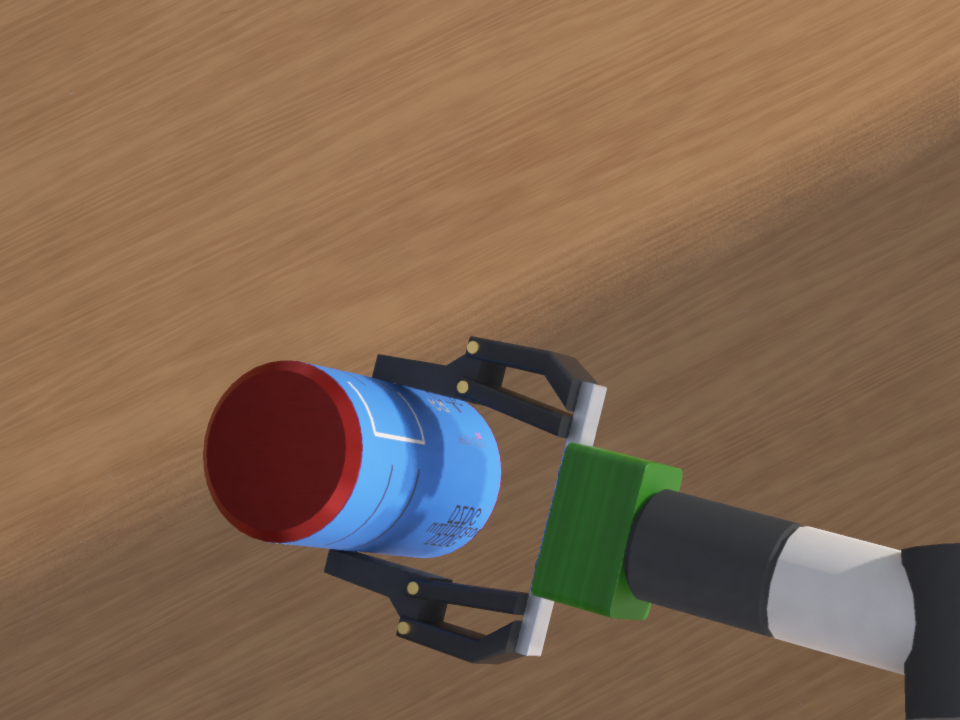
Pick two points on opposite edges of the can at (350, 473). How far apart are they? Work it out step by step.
Physical size ≈ 6.4 cm
Endpoints: (343, 549), (361, 375)
Size in the image = √((361 − 343)² + (549 − 375)²) = 175 px
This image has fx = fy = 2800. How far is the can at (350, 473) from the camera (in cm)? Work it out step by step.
Depth = focal length × physical size / size in the image = 2800 × 6.4 / 175 = 102.4 cm
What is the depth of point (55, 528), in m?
2.070
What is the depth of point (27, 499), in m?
2.073
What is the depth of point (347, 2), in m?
2.135
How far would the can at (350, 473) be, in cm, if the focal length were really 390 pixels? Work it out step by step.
Depth = focal length × physical size / size in the image = 390 × 6.4 / 175 = 14.3 cm
